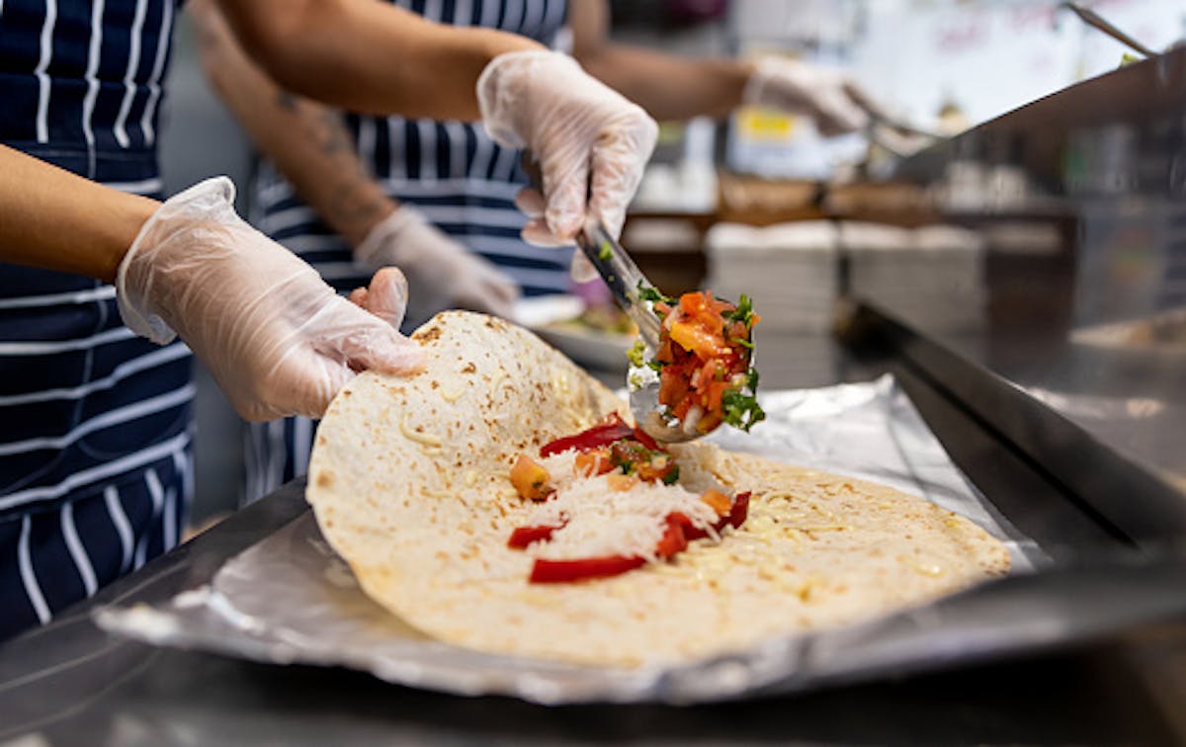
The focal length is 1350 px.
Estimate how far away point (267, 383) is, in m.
0.594
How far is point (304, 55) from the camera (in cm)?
86.8
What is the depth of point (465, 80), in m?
0.843
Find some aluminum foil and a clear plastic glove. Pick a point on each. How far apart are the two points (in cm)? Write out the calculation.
Aluminum foil: pixel (374, 640), depth ~ 47.8 cm
Clear plastic glove: pixel (255, 307), depth ~ 59.1 cm
Gap in the image plane ~ 14.2 cm
Depth gap = 59.1 - 47.8 = 11.3 cm
Straight-line distance = sqrt(gap in the image plane**2 + depth gap**2) = sqrt(14.2**2 + 11.3**2) = 18.1 cm
